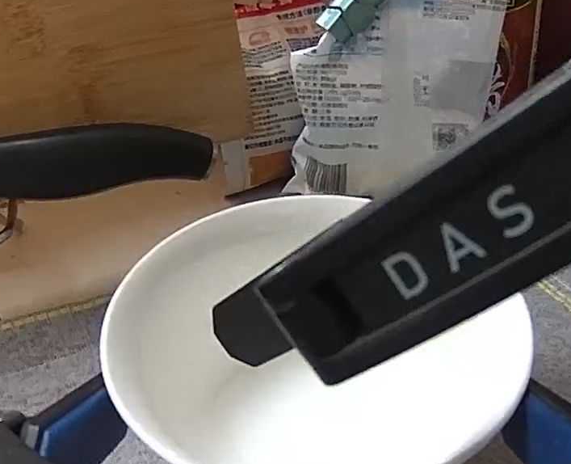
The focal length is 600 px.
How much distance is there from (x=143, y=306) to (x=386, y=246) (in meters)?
0.11

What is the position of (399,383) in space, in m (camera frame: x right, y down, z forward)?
(0.033, 0.044, 0.169)

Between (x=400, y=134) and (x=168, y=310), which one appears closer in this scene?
(x=168, y=310)

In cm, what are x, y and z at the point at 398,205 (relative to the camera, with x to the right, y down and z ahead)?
(1.2, -0.3, 6.5)

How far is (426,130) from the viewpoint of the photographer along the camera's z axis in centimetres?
29.3

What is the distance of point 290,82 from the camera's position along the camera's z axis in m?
0.31

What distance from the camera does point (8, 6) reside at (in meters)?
0.22

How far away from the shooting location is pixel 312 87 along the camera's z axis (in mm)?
288

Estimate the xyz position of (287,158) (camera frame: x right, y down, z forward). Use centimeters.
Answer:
(0.1, -4.0, 32.7)

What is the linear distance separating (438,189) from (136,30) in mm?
214

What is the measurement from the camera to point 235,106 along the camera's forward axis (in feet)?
0.89

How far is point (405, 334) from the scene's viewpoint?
0.07 metres

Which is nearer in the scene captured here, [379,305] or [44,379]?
[379,305]

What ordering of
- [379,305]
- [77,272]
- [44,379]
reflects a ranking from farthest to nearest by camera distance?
[77,272] → [44,379] → [379,305]

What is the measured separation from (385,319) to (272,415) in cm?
10.3

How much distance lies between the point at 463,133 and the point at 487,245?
24.7 cm

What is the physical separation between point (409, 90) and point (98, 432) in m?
0.23

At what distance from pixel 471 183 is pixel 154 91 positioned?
214 millimetres

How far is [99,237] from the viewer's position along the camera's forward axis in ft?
0.97

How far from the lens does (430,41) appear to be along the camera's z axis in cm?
28.1

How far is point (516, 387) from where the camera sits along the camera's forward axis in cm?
12.2

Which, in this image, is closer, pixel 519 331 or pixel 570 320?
pixel 519 331

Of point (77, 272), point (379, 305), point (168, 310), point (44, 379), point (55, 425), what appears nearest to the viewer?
point (379, 305)
